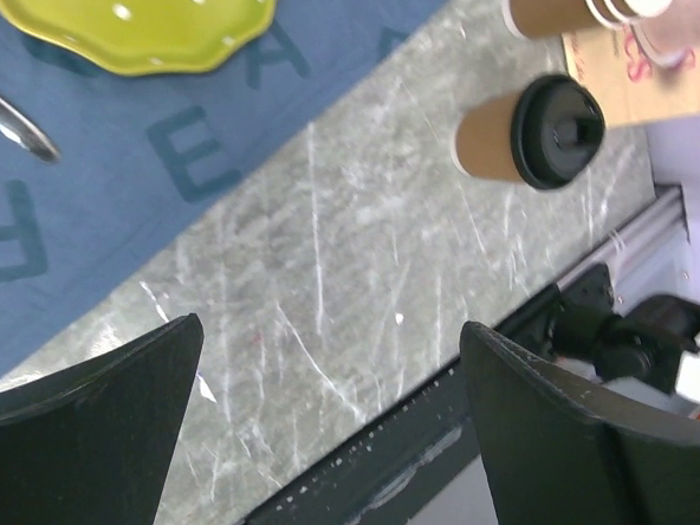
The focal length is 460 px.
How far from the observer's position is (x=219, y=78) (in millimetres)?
317

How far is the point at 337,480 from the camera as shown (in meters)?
0.412

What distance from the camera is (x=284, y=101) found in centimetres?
34.1

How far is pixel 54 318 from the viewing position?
28.2 cm

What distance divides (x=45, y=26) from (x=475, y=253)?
380 mm

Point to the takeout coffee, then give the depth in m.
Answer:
(526,131), 0.342 m

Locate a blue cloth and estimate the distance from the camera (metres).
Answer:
(149, 153), 0.301 metres

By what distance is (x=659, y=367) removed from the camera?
1.347ft

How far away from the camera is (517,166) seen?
0.354 meters

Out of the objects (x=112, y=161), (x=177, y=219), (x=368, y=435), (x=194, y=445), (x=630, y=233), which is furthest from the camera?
(x=630, y=233)

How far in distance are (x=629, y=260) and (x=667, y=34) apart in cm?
28.3

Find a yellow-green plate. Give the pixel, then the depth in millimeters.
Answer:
(137, 23), 282 millimeters

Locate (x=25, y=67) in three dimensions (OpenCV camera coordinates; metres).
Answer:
(-0.185, -0.111, 0.262)

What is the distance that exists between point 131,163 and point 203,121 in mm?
56

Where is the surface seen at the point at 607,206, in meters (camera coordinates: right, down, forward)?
(0.313, -0.068, 0.563)

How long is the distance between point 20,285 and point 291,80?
0.224m

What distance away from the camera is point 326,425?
0.401 meters

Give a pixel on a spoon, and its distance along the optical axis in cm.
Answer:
[6, 118], 26.0 cm

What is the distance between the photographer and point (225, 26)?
1.006 feet

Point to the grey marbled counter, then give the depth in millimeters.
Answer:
(361, 259), 397 millimeters

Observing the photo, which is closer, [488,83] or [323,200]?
[323,200]
